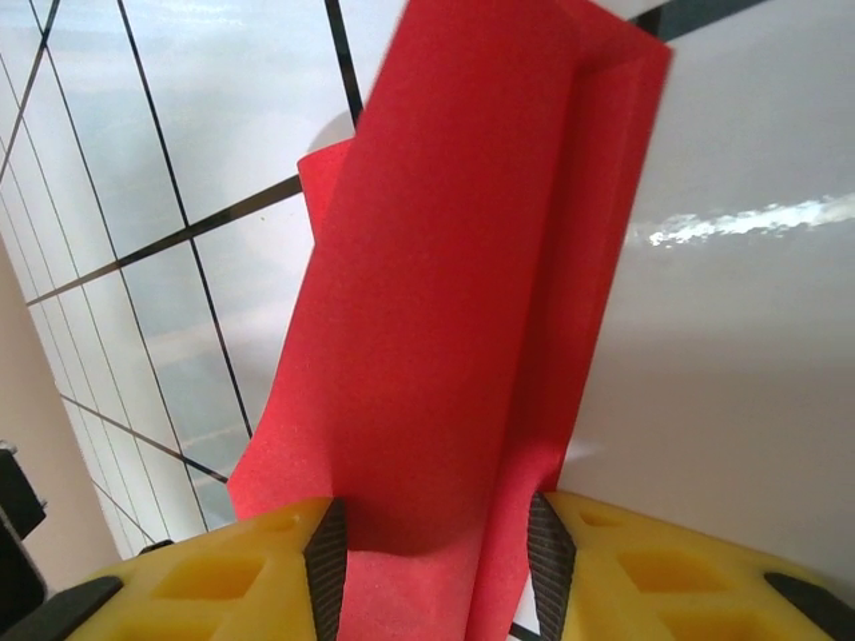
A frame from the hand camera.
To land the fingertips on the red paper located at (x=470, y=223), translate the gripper 0.4 centimeters to the right, 5.2 centimeters up and 0.4 centimeters forward.
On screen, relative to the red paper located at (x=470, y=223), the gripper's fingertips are lower.
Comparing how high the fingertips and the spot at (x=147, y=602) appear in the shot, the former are higher.
